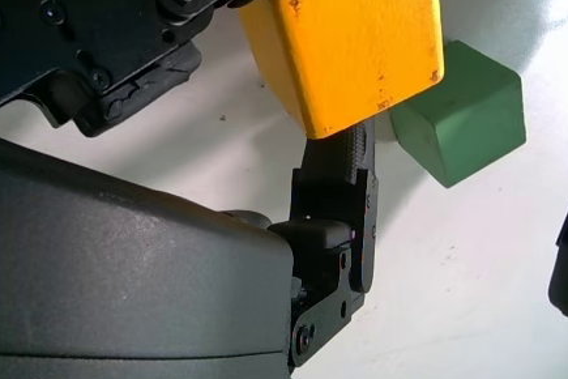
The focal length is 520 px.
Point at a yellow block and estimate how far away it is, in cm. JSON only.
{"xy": [357, 15], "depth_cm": 12.5}
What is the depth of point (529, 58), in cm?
28.8
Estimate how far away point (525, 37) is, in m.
0.280
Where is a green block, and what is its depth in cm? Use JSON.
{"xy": [462, 123], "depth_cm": 23.3}
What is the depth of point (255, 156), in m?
0.263
